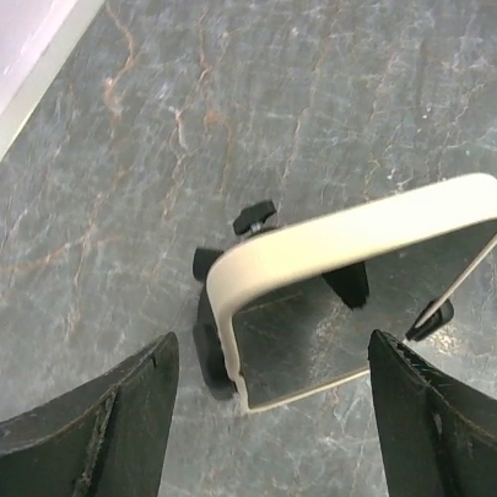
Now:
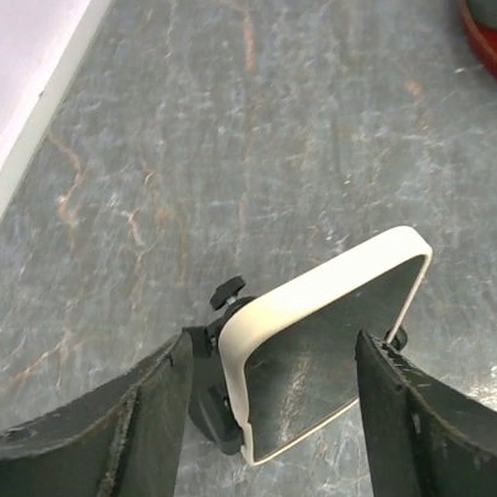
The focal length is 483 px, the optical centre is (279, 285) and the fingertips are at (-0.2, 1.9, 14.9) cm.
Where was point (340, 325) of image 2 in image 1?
[382, 275]
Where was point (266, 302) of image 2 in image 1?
[271, 247]
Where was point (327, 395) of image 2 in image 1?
[350, 347]
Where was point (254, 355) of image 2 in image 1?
[253, 302]
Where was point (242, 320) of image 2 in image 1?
[237, 264]
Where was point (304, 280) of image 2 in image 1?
[332, 226]
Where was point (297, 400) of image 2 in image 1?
[318, 346]
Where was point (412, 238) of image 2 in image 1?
[493, 192]
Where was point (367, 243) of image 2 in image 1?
[426, 190]
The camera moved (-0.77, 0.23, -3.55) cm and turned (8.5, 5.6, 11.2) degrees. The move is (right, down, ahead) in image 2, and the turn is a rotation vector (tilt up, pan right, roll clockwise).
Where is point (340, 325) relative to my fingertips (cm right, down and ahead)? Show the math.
In image 1: (382, 275)
Lens distortion: small
Without the rotation = (382, 275) rotated by (-8.5, -5.6, -11.2) degrees = (337, 331)
Disparity in y = 331 - 325 = 6 px, too small to triangulate
Depth by eye: about 15.7 cm
Right of the camera = (x - centre x) * depth / focal length = (340 - 279) * 15.7 / 483 = 2.0 cm
Down from the camera = (y - centre y) * depth / focal length = (325 - 285) * 15.7 / 483 = 1.3 cm
Offset = (right, down, depth) - fingertips = (2.0, 1.3, 15.7) - (-0.2, 1.9, 14.9) = (2.2, -0.6, 0.8) cm
Between the fingers? maybe
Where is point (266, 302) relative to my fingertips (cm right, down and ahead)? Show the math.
In image 1: (271, 247)
Lens distortion: small
Without the rotation = (271, 247) rotated by (-8.5, -5.6, -11.2) degrees = (224, 325)
Disparity in x = 224 - 266 = -42 px
Pixels from centre = 224 - 279 = -55 px
Depth = (focal length * move right - pixels from centre * move ahead) / disparity = (483 * (-0.77) - (-55) * (-3.55)) / (-42) = (-371.91 - 195.25) / (-42) = -567.16 / (-42) = 13.5 cm
Right of the camera = (x - centre x) * depth / focal length = (266 - 279) * 13.5 / 483 = -0.4 cm
Down from the camera = (y - centre y) * depth / focal length = (302 - 285) * 13.5 / 483 = 0.5 cm
Offset = (right, down, depth) - fingertips = (-0.4, 0.5, 13.5) - (-0.2, 1.9, 14.9) = (-0.2, -1.4, -1.4) cm
Between the fingers? no
